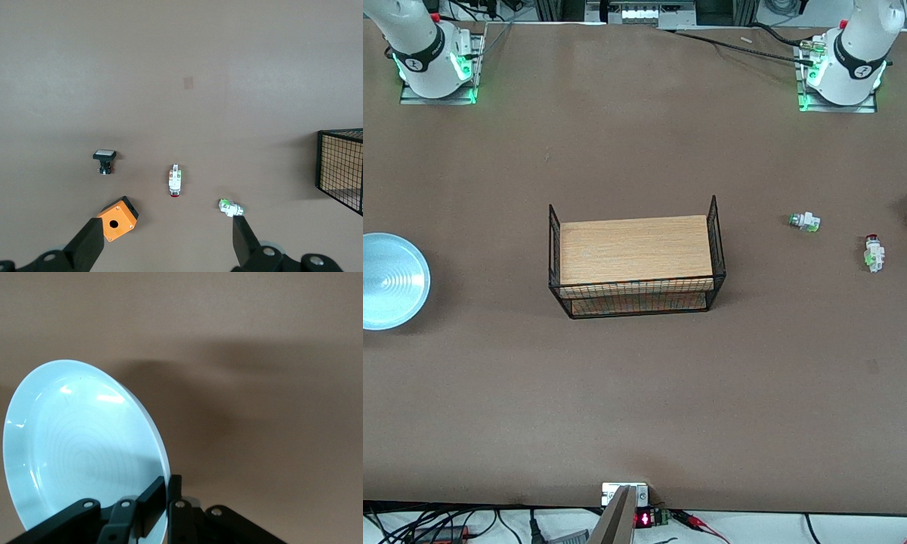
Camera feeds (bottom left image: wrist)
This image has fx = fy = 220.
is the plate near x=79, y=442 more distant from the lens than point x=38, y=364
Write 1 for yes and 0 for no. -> 0
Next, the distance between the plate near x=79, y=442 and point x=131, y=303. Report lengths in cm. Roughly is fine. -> ~18 cm
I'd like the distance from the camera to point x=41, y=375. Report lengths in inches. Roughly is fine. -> ~7 in
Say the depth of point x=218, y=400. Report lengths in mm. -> ~288 mm
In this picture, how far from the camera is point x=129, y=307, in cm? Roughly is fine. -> ~27 cm
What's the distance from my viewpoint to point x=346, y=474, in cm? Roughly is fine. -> ~29 cm
